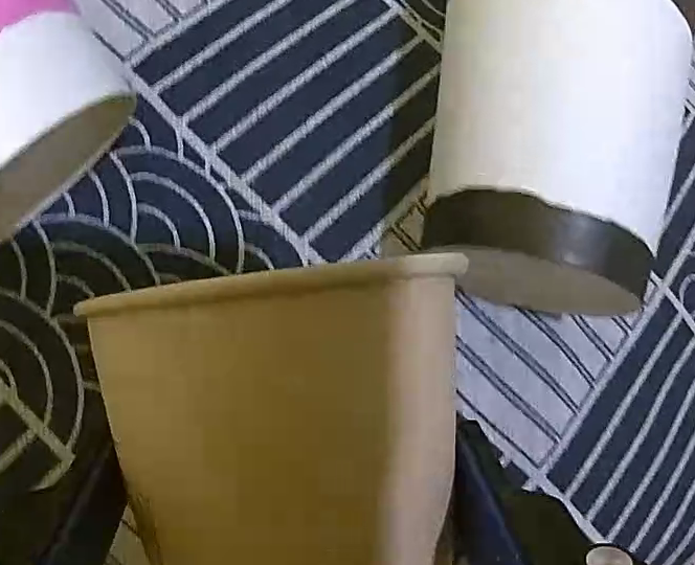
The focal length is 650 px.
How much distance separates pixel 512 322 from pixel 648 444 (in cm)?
6.0

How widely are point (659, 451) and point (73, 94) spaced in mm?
182

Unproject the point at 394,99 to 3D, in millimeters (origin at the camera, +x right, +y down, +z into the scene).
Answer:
(13, -50, 173)

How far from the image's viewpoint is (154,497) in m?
0.09

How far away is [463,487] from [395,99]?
4.33 inches

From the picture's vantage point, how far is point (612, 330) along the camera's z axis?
0.588 ft

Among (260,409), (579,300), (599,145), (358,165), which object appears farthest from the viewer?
(358,165)

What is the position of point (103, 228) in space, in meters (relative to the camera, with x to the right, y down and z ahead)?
(-0.056, -0.012, 0.142)

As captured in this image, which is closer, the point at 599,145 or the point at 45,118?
the point at 45,118

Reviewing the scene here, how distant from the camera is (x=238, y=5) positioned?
16.4 cm

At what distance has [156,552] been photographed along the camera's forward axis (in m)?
0.09

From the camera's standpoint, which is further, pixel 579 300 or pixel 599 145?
pixel 579 300

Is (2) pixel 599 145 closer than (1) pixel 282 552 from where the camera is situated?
No

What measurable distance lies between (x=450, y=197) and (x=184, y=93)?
2.85 inches

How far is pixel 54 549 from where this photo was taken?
7.6 cm

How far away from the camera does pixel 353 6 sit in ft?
0.58

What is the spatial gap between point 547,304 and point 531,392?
2.6 centimetres

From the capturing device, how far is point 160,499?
9.0 cm

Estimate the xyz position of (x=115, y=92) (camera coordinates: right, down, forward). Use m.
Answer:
(-0.041, -0.034, 0.106)

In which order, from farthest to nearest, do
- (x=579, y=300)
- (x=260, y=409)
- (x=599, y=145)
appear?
(x=579, y=300) → (x=599, y=145) → (x=260, y=409)

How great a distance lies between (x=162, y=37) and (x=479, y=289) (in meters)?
0.10

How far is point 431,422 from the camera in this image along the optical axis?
95 millimetres

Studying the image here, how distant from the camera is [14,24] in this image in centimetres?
9.2
